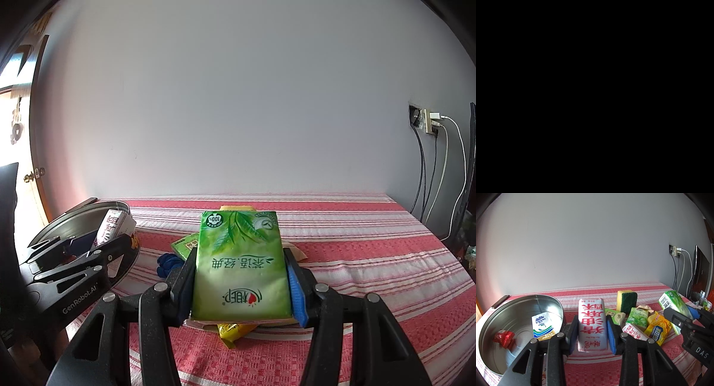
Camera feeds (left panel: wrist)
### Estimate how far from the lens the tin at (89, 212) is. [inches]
12.7 inches

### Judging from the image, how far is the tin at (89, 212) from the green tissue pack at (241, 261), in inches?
16.6 inches

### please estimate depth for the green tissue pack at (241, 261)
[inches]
3.7 inches

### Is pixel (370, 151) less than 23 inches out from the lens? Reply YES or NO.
YES

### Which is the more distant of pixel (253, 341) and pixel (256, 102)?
pixel (256, 102)

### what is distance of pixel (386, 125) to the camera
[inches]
14.0 inches

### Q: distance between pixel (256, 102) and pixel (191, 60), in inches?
8.5 inches

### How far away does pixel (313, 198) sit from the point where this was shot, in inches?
17.2 inches

